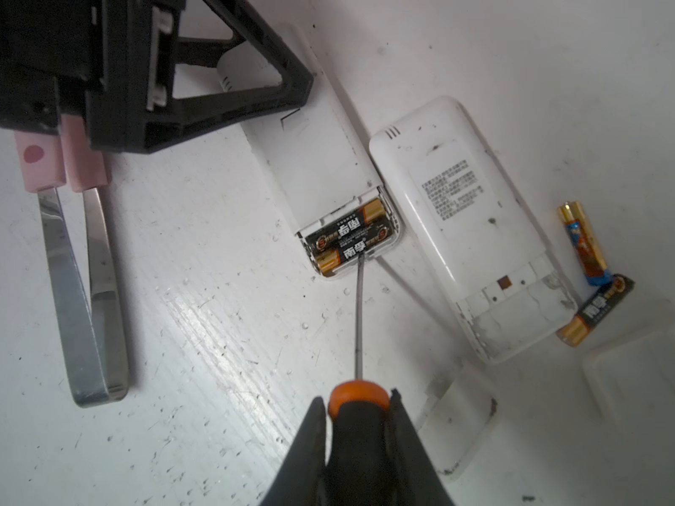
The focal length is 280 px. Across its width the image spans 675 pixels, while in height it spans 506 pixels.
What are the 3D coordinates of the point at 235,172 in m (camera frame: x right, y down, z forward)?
(-0.060, -0.044, 0.172)

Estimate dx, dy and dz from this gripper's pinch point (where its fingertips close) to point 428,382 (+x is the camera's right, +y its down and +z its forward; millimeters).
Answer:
(43, 15, 53)

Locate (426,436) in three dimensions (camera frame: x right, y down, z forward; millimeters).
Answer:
(44, 84, 138)

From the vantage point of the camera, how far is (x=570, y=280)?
5.68 inches

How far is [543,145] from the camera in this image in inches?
6.00

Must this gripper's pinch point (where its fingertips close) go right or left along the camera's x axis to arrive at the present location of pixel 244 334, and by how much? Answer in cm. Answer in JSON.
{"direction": "left", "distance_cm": 5.6}

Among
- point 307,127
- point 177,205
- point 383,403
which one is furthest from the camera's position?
point 177,205

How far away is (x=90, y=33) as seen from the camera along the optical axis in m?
0.089

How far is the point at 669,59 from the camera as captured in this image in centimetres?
14.9

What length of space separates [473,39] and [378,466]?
0.674 ft

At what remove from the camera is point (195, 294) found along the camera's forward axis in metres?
0.168

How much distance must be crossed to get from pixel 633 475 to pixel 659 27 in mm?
232

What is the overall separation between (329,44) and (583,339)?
0.683ft

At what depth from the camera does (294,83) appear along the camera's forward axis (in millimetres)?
136

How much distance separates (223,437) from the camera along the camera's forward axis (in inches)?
6.24

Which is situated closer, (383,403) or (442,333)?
(383,403)

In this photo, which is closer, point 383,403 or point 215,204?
point 383,403

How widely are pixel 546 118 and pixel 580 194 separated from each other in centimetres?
4.5

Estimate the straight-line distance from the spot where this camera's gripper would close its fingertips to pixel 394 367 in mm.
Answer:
62

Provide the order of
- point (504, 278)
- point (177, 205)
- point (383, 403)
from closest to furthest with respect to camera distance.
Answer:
point (383, 403) < point (504, 278) < point (177, 205)

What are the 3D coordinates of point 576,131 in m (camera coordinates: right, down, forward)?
(0.136, -0.065, 0.151)

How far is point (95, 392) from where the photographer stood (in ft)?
0.527

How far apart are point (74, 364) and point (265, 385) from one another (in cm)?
10.8

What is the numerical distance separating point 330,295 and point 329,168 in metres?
0.064

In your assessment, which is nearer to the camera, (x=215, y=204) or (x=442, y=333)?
(x=442, y=333)

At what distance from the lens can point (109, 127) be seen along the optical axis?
0.315ft

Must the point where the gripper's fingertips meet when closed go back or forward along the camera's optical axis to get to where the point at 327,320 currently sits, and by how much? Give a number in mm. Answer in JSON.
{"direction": "forward", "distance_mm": 62}
